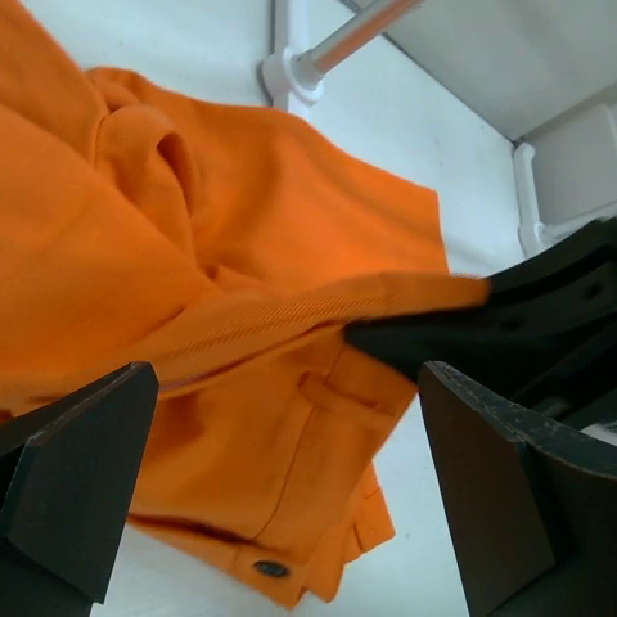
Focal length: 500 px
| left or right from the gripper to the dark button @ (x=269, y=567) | left |
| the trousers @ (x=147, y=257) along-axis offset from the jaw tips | 10 cm |
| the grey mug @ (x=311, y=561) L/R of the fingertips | not found |
